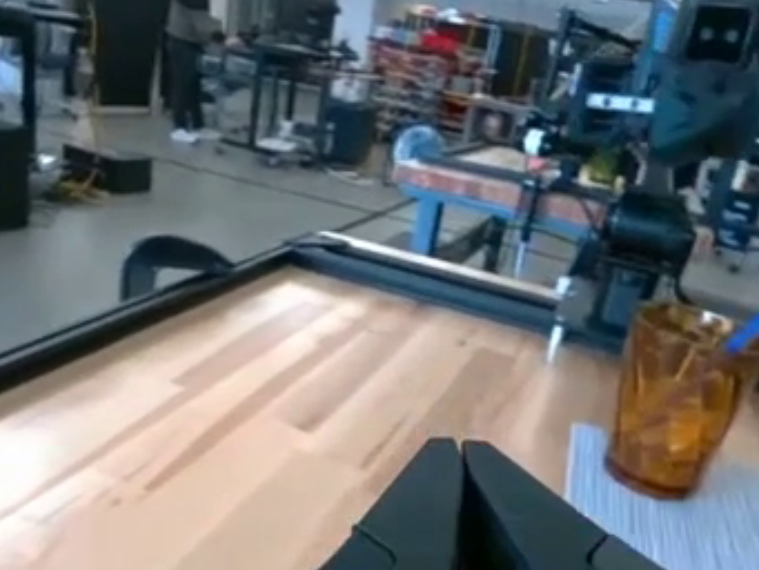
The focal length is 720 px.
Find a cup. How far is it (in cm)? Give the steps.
Pixel: (688, 379)
Endpoints: (638, 487), (711, 315)
Span in pixels = √((711 − 638)² + (487 − 315)²) = 187 px
True span ≈ 13.2 cm
Depth = focal length × true span ÷ span in pixels = 720 × 13.2 ÷ 187 = 50.8 cm
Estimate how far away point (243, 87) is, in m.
5.786
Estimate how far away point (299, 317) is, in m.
0.726
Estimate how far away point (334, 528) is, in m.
0.412
